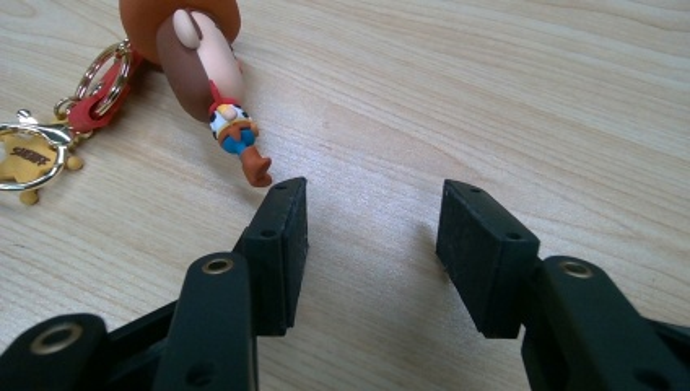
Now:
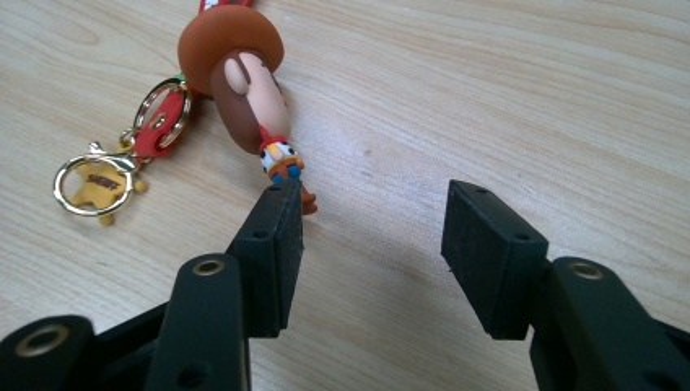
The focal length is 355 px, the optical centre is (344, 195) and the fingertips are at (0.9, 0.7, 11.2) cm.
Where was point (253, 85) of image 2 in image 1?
[205, 41]
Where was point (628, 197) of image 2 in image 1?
[597, 166]
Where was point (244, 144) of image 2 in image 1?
[192, 109]
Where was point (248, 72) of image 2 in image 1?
[199, 27]
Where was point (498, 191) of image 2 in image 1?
[466, 162]
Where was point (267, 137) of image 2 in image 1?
[219, 98]
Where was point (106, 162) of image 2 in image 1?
[36, 133]
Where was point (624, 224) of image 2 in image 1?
[594, 192]
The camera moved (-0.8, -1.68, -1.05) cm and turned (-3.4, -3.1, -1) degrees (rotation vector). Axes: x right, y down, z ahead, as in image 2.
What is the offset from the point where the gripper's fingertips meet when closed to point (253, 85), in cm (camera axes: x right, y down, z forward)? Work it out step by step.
Match in image 1: (205, 41)
Lens distortion: small
With the camera's turn undone = (205, 41) rotated by (3.4, 3.1, 1) degrees = (226, 16)
Disparity in y = 16 − 85 = -69 px
Pixels from centre = 16 − 195 = -179 px
Depth = (focal length × move down − pixels from centre × move ahead) / disparity = (355 × (-1.68) − (-179) × (-1.05)) / (-69) = (-596.4 − 187.95) / (-69) = -784.35 / (-69) = 11.4 cm
Right of the camera = (x − centre x) × depth / focal length = (253 − 344) × 11.4 / 355 = -2.9 cm
Down from the camera = (y − centre y) × depth / focal length = (85 − 195) × 11.4 / 355 = -3.5 cm
From the fingertips = (right, down, depth) − fingertips = (-2.9, -3.5, 11.4) − (0.9, 0.7, 11.2) = (-3.8, -4.2, 0.2) cm
Is that point where the fingertips would close? no
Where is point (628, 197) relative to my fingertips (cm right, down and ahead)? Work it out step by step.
Match in image 1: (597, 166)
Lens distortion: small
With the camera's turn undone = (597, 166) rotated by (3.4, 3.1, 1) degrees = (630, 148)
Disparity in y = 148 − 197 = -49 px
Pixels from centre = 148 − 195 = -47 px
Depth = (focal length × move down − pixels from centre × move ahead) / disparity = (355 × (-1.68) − (-47) × (-1.05)) / (-49) = (-596.4 − 49.35) / (-49) = -645.75 / (-49) = 13.2 cm
Right of the camera = (x − centre x) × depth / focal length = (628 − 344) × 13.2 / 355 = 10.6 cm
Down from the camera = (y − centre y) × depth / focal length = (197 − 195) × 13.2 / 355 = 0.1 cm
From the fingertips = (right, down, depth) − fingertips = (10.6, 0.1, 13.2) − (0.9, 0.7, 11.2) = (9.7, -0.6, 2.0) cm
Is that point where the fingertips would close? no
